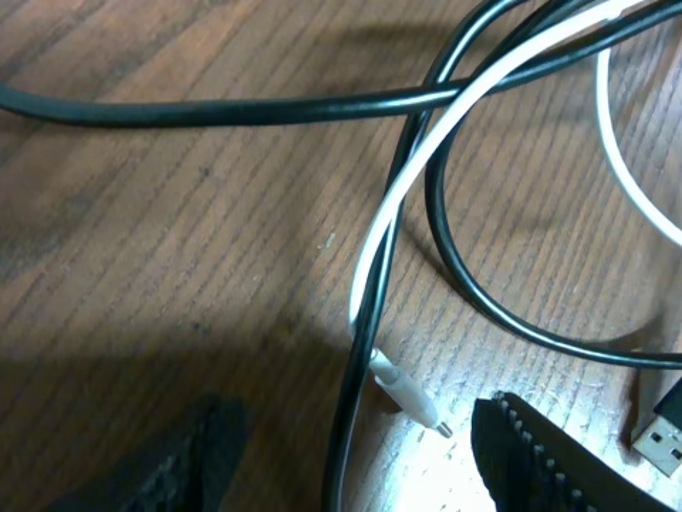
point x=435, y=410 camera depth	12 centimeters
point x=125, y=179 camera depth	11 centimeters
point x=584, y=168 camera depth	15 centimeters
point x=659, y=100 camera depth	16 centimeters
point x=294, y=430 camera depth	11 centimeters
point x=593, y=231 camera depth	14 centimeters
